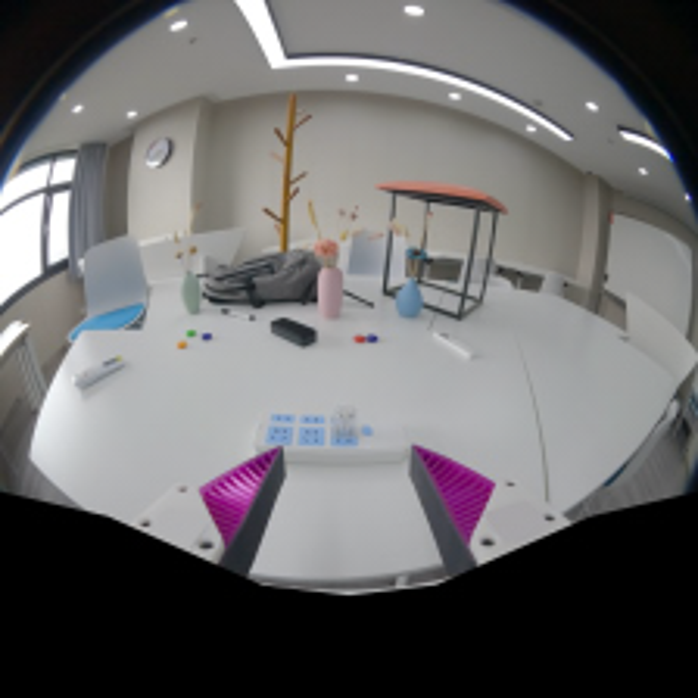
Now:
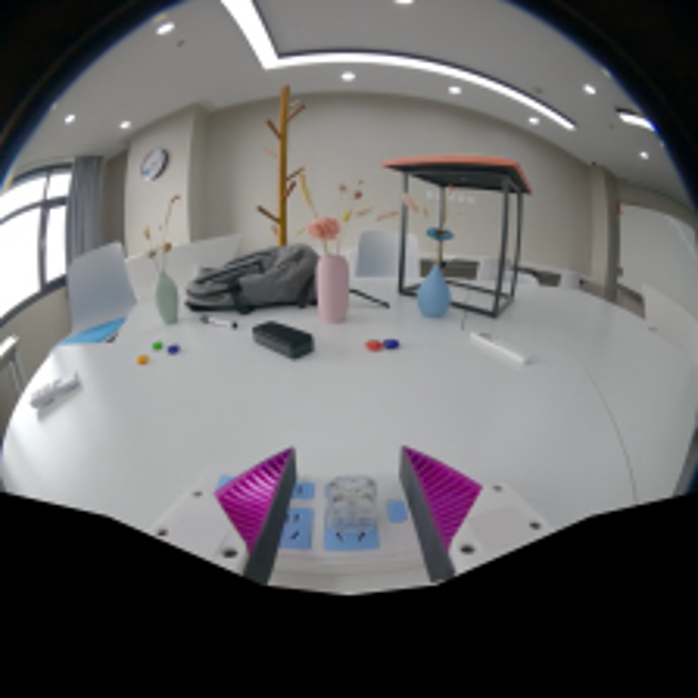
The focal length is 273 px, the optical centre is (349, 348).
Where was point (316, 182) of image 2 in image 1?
[315, 178]
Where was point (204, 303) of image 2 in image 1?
[221, 297]
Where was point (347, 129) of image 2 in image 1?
[347, 128]
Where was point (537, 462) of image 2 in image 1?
[462, 423]
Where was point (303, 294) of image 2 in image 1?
[306, 293]
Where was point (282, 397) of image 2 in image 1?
[296, 373]
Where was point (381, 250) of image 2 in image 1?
[372, 249]
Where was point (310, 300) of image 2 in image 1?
[310, 298]
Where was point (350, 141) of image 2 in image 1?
[350, 140]
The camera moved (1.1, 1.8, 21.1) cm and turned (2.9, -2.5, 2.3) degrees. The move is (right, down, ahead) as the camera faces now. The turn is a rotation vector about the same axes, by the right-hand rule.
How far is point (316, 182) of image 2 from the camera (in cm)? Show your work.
Same point in image 1: (315, 178)
Lens distortion: too large to triangulate
Depth by eye: about 260.1 cm
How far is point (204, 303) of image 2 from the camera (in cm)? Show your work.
Same point in image 1: (221, 297)
Lens distortion: too large to triangulate
Depth by eye: about 81.7 cm
